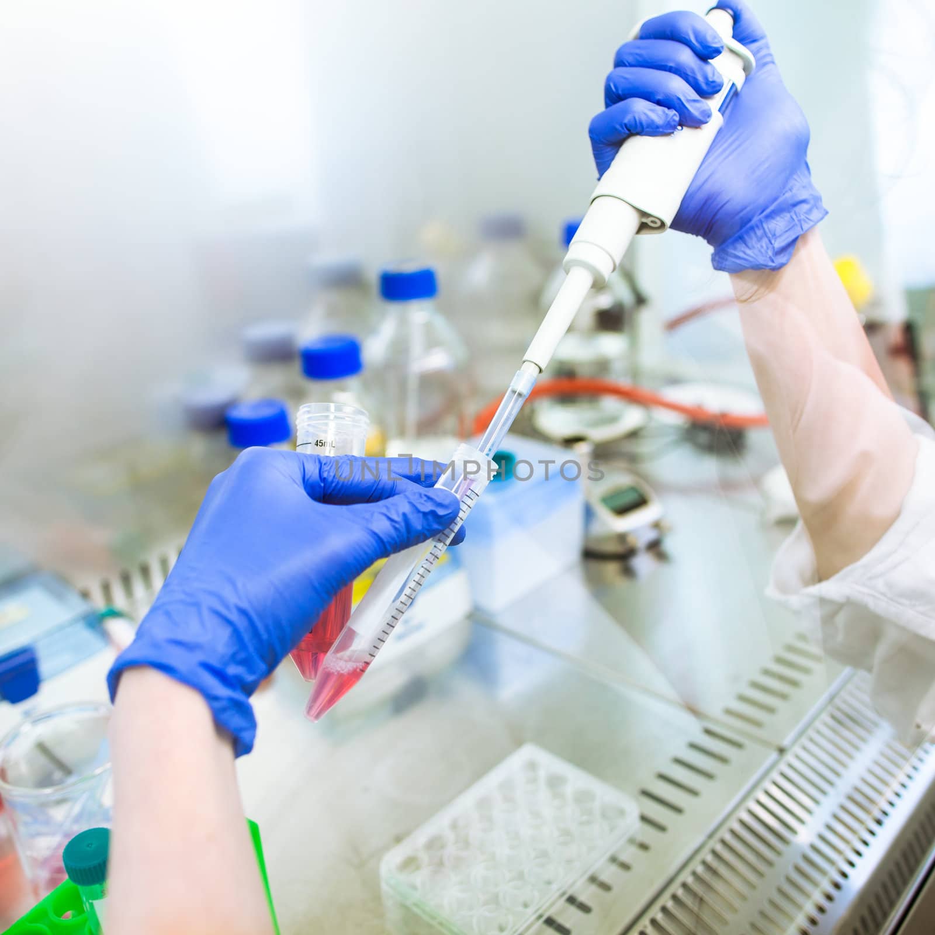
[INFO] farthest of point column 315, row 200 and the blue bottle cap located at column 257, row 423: Point column 315, row 200.
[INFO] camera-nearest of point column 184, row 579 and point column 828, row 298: Point column 184, row 579.
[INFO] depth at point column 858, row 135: 0.90m.
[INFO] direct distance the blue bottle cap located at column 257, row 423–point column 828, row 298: 0.48m.
